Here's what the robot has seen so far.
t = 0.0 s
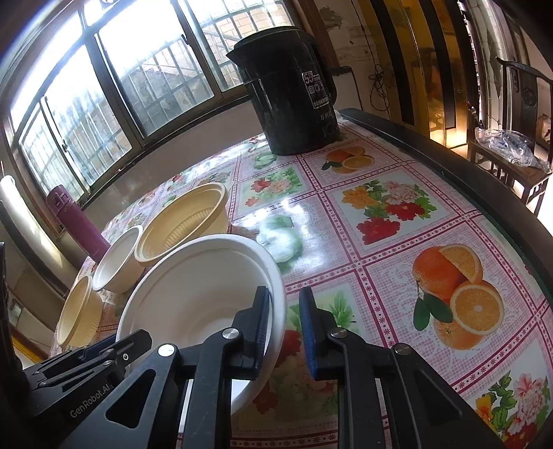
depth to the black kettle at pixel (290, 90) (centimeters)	29
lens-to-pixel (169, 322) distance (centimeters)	16
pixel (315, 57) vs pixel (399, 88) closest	pixel (315, 57)
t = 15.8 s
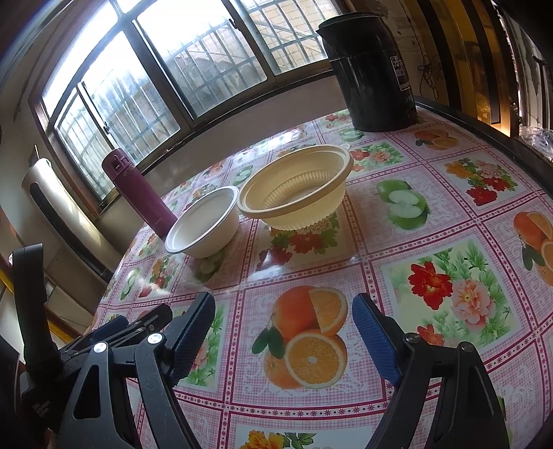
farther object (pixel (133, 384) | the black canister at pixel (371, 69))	black canister at pixel (371, 69)
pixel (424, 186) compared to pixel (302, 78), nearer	pixel (424, 186)
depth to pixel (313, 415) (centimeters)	10
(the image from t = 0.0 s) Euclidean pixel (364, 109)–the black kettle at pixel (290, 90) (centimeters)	111
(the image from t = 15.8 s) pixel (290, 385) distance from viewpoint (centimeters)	13
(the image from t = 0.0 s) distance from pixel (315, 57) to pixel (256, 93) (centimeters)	13
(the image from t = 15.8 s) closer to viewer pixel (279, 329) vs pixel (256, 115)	pixel (279, 329)
